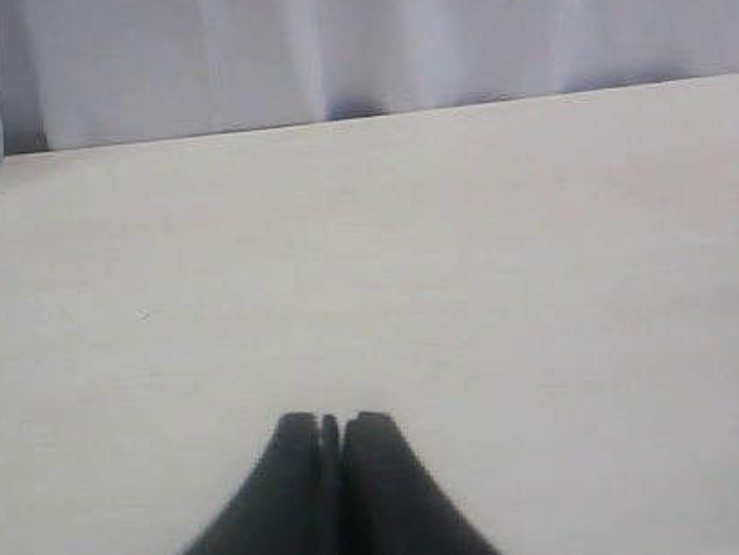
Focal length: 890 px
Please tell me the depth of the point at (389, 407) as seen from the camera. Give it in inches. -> From the viewpoint of this photo, the point at (389, 407) is 15.9 inches away.
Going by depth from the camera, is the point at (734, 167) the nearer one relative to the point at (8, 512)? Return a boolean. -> False
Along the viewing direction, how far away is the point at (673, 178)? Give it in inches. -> The camera sees the point at (673, 178) at a depth of 22.3 inches.
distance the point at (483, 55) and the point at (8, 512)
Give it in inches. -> A straight line from the point at (483, 55) to the point at (8, 512) would be 18.1 inches long.
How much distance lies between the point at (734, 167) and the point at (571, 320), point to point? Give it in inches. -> The segment joining the point at (734, 167) and the point at (571, 320) has a length of 7.9 inches.
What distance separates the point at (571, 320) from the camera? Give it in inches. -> The z-distance from the camera to the point at (571, 320) is 17.6 inches.
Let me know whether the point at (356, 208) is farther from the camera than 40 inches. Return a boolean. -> False
